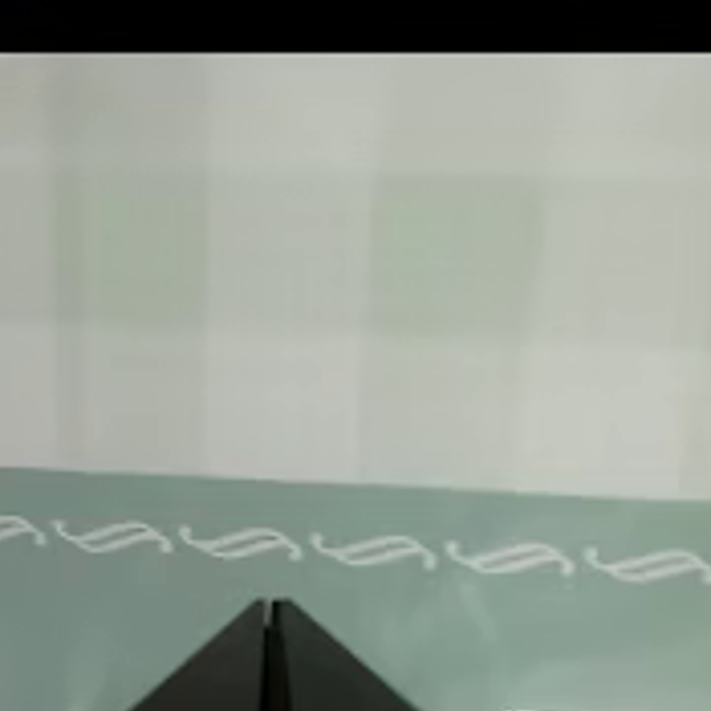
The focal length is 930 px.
Input: camera to the surface at 566,615 distance pls
Answer in inches.
Output: 10.3
Input: camera to the surface at 363,331 distance pls
Answer in inches.
Output: 9.7
Input: camera to the surface at 595,205 distance pls
Answer in inches.
Output: 9.4
Input: camera to the surface at 18,119 distance pls
Answer in inches.
Output: 9.2
